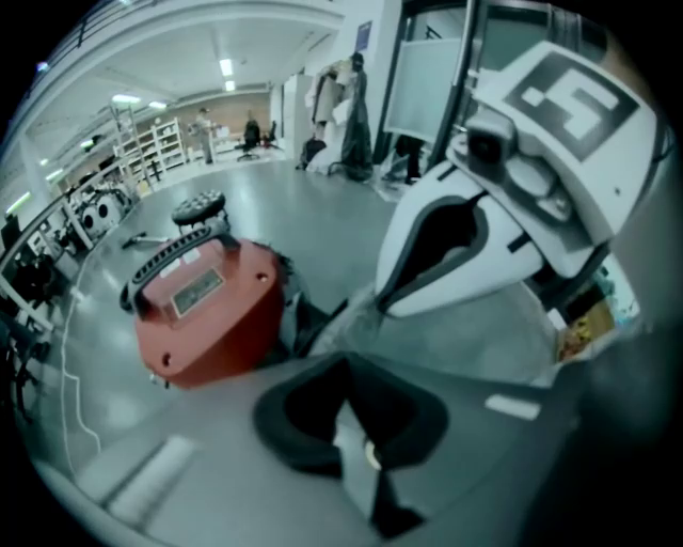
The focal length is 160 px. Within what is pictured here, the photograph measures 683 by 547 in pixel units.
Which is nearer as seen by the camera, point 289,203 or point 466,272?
point 466,272

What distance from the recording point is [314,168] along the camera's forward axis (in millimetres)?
1700

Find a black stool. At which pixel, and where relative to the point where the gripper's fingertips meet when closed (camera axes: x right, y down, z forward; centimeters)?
[199,206], offset (-84.5, -44.0, 60.2)

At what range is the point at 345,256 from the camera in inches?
32.32

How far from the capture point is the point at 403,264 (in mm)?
99

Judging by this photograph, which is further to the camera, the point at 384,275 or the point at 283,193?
the point at 283,193

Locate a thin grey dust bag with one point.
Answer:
(355, 321)

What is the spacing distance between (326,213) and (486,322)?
3.797 ft

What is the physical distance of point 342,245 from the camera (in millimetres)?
883

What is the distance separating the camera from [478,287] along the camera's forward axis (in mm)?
66

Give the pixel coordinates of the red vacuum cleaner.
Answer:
(208, 311)

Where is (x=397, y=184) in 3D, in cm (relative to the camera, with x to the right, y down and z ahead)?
(55.5, -90.7, 147.8)

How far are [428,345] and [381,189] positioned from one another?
4.562 ft

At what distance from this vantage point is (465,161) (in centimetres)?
7.5

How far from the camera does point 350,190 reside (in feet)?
4.650

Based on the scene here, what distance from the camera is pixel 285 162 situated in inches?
81.51

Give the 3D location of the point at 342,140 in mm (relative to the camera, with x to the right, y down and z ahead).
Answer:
(-13, -1553, 1574)

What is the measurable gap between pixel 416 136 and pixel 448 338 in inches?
78.56

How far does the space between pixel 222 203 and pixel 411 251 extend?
1143mm

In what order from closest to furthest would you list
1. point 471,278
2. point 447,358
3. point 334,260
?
point 471,278, point 447,358, point 334,260
